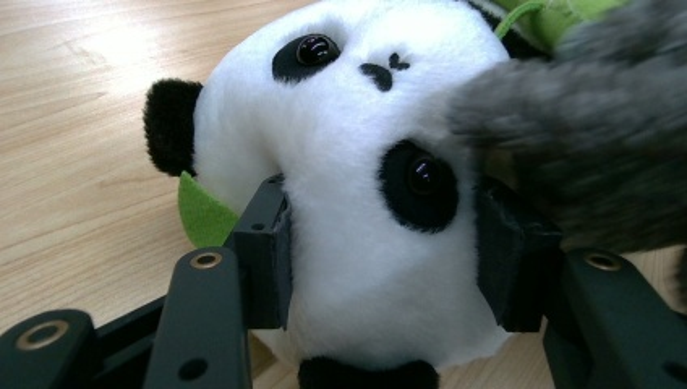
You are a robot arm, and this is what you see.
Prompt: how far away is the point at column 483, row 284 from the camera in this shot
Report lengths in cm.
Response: 8.1

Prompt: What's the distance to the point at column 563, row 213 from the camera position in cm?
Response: 7.8

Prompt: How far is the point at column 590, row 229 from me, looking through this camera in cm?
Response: 8.1

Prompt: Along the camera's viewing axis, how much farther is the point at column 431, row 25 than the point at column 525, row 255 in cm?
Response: 2.7

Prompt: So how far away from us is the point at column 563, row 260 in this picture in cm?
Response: 6.5

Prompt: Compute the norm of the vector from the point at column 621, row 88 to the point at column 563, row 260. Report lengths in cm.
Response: 3.6

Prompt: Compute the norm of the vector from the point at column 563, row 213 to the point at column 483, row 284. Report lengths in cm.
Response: 2.4

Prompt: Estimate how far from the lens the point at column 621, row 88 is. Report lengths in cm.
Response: 6.8

